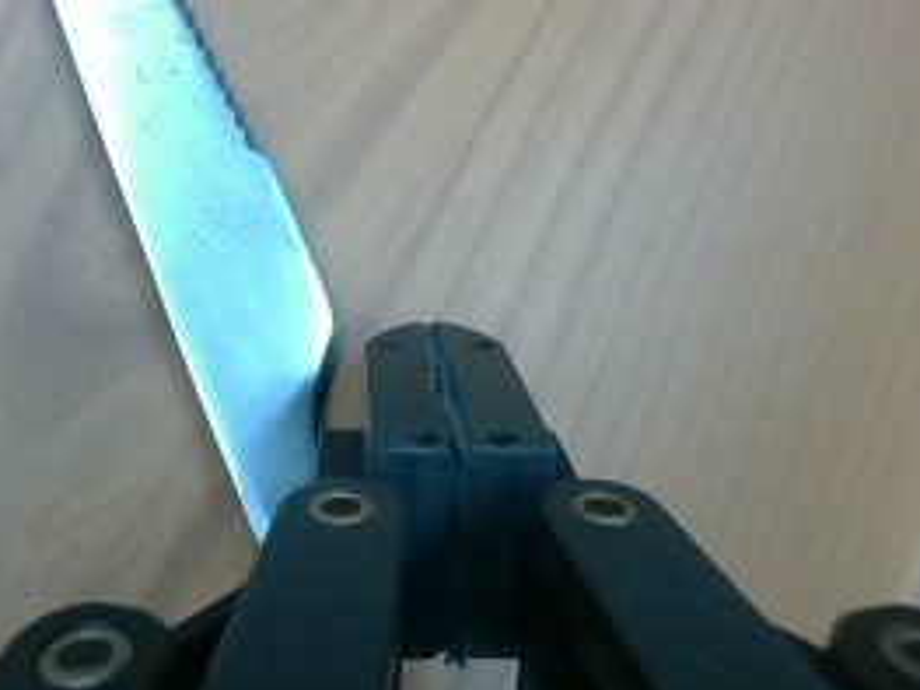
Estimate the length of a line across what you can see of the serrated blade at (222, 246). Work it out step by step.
Actual span ≈ 2.1 cm
Opposite edges: (151, 273), (292, 221)
Span in the image = √((292 − 151)² + (273 − 221)²) = 150 px
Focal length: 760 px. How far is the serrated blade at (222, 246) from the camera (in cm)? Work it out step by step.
Depth = focal length × actual span ÷ span in the image = 760 × 2.1 ÷ 150 = 10.6 cm
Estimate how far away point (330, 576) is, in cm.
6.5
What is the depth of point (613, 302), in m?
0.120
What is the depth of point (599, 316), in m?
0.119
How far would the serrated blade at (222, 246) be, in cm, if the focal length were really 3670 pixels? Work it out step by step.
Depth = focal length × actual span ÷ span in the image = 3670 × 2.1 ÷ 150 = 51.4 cm
